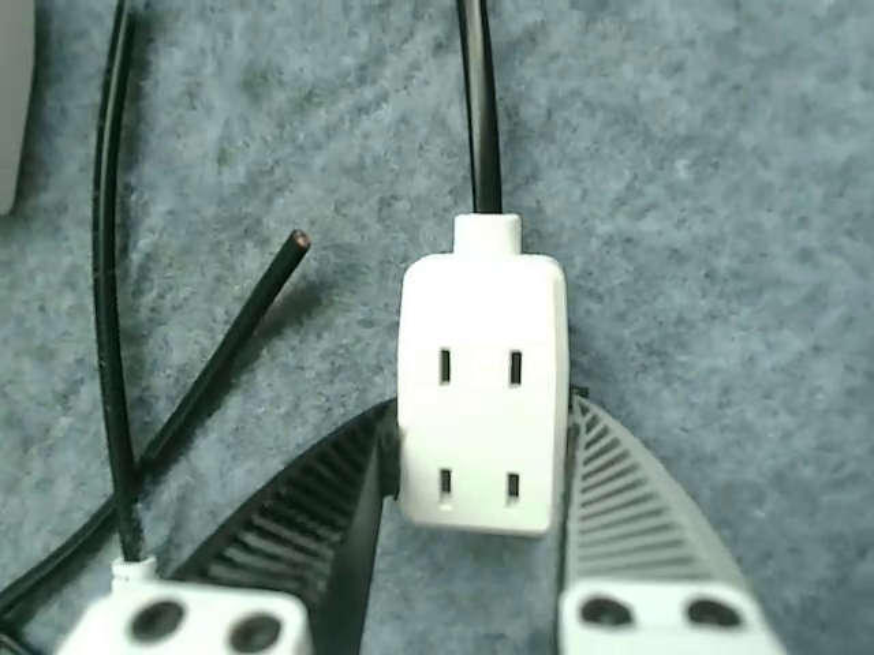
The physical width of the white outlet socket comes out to 2.9 centimeters.
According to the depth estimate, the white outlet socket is 10.3 centimeters from the camera.
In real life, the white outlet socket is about 5.4 centimeters long.
